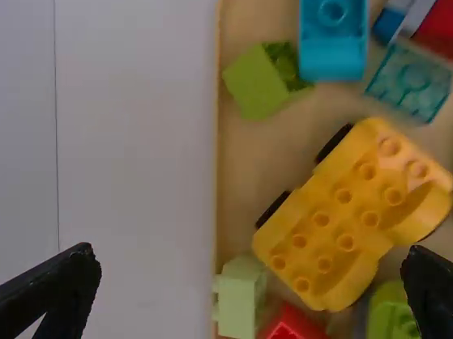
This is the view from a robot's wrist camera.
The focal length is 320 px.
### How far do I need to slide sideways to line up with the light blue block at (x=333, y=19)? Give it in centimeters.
right 4cm

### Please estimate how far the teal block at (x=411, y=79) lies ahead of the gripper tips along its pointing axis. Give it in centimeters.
roughly 8cm

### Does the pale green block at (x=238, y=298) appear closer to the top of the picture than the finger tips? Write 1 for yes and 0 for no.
0

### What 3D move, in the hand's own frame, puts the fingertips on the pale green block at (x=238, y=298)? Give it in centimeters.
left 1cm / down 7cm / forward 5cm

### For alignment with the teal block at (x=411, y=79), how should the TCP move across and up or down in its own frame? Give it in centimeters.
right 8cm / up 4cm

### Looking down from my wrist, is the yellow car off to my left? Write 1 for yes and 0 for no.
0

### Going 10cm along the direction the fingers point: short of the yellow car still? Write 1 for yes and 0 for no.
0

